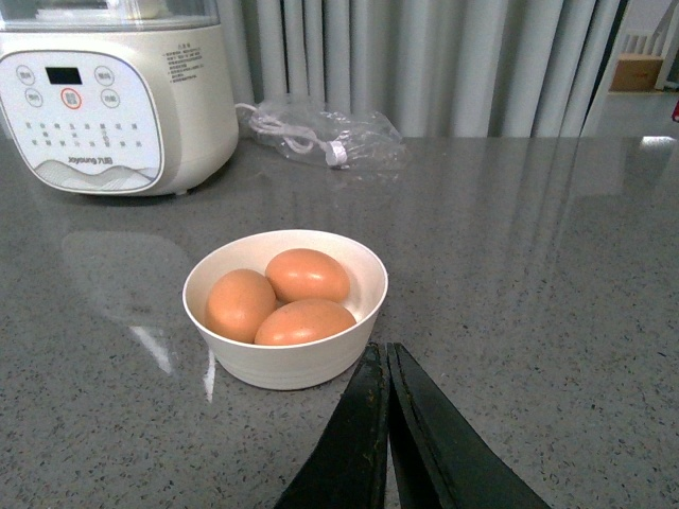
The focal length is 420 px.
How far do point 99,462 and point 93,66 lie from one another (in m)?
0.32

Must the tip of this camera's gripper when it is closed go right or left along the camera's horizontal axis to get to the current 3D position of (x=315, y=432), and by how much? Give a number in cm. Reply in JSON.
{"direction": "left", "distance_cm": 2.1}

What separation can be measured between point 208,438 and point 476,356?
160 millimetres

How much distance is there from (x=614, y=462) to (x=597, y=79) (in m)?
0.64

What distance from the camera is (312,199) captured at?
0.46 metres

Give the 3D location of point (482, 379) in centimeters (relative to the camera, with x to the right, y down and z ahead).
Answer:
(8.2, 6.9, 24.3)

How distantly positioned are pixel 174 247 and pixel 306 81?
1.233ft

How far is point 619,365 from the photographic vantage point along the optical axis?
25.1 centimetres

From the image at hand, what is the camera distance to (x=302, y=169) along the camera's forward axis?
548mm

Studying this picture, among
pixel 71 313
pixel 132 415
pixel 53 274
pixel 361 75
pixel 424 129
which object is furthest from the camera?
pixel 424 129

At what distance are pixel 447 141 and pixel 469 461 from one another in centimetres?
64.3

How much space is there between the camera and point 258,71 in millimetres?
636

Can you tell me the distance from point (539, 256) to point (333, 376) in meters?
0.23

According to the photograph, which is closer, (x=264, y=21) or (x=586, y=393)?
(x=586, y=393)

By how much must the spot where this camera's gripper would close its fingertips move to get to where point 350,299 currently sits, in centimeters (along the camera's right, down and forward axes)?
(-0.1, 0.4, 17.7)

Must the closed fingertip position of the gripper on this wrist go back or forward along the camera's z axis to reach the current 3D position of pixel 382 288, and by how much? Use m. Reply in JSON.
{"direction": "forward", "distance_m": 0.141}

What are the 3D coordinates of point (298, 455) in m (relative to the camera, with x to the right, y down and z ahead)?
(-0.020, 0.095, 0.203)

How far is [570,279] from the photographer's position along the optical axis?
0.33 metres

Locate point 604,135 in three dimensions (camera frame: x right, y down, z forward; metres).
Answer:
(0.426, -0.202, 0.676)

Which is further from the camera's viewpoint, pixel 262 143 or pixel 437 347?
pixel 262 143

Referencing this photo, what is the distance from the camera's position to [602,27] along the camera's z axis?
1.951 feet

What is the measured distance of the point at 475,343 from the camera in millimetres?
268

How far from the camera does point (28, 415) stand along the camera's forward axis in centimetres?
22.3

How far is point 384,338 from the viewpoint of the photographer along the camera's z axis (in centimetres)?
27.3

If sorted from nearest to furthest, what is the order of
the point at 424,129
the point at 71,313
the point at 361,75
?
the point at 71,313, the point at 361,75, the point at 424,129

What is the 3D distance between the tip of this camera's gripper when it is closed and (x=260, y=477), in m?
0.13

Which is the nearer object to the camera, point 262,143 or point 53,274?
point 53,274
